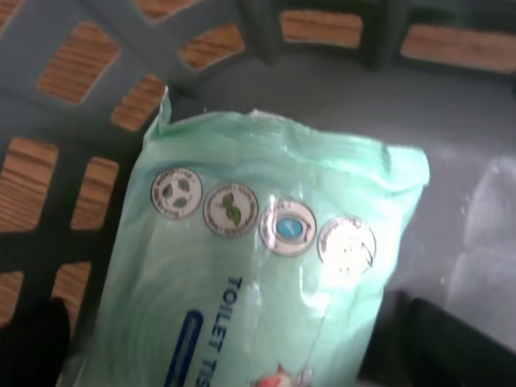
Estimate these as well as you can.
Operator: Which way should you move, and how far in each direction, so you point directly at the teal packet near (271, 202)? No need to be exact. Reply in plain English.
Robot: Needs 1 centimetre to the right and 3 centimetres up to point at the teal packet.
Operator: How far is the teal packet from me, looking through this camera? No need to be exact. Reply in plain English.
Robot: Somewhere near 9 centimetres.
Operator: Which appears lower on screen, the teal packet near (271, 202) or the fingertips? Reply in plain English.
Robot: In the photo, the fingertips appear lower than the teal packet near (271, 202).
